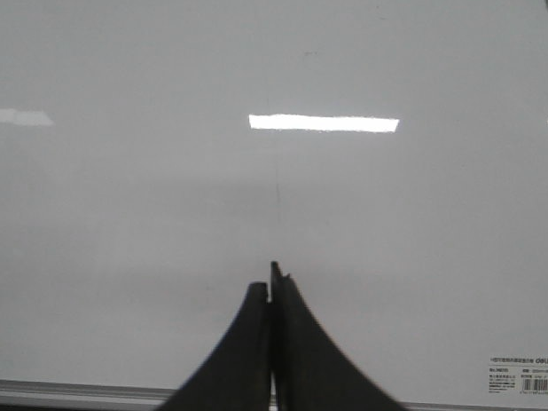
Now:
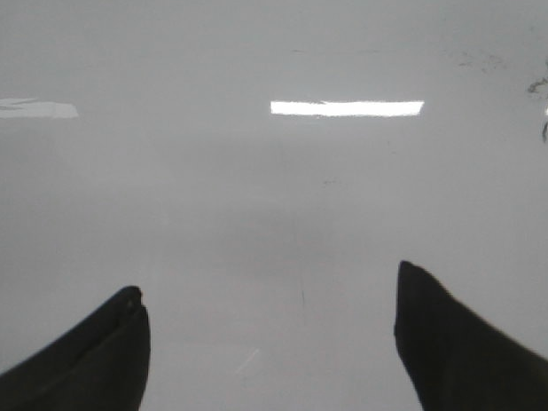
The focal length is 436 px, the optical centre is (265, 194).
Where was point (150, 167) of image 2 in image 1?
[101, 35]
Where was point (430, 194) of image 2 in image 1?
[423, 69]
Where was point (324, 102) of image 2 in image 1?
out of view
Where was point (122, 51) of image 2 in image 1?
out of view
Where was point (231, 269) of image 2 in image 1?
[195, 160]
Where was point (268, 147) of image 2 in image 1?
[239, 13]
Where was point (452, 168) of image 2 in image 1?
[448, 38]
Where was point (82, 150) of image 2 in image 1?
[22, 15]
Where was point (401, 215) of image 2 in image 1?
[390, 94]
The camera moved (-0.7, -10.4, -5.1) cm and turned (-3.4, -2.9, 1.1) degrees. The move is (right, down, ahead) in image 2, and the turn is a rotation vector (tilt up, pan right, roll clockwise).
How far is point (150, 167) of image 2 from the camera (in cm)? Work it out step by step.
Same point in image 1: (101, 35)
Lens distortion: small
Corrected for the turn = (101, 35) rotated by (3.4, 2.9, -1.1) degrees = (119, 11)
Parallax in y = 11 − 167 = -156 px
Pixels from centre = 11 − 194 = -183 px
Depth = (focal length × move down − pixels from centre × move ahead) ÷ parallax = (436 × (-10.4) − (-183) × (-5.1)) ÷ (-156) = (-4534.4 − 933.3) ÷ (-156) = -5467.7 ÷ (-156) = 35.0 cm
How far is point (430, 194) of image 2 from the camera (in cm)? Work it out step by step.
Same point in image 1: (423, 69)
Lens distortion: small
Corrected for the turn = (423, 69) rotated by (3.4, 2.9, -1.1) degrees = (449, 34)
Parallax in y = 34 − 194 = -160 px
Pixels from centre = 34 − 194 = -160 px
Depth = (focal length × move down − pixels from centre × move ahead) ÷ parallax = (436 × (-10.4) − (-160) × (-5.1)) ÷ (-160) = (-4534.4 − 816) ÷ (-160) = -5350.4 ÷ (-160) = 33.4 cm
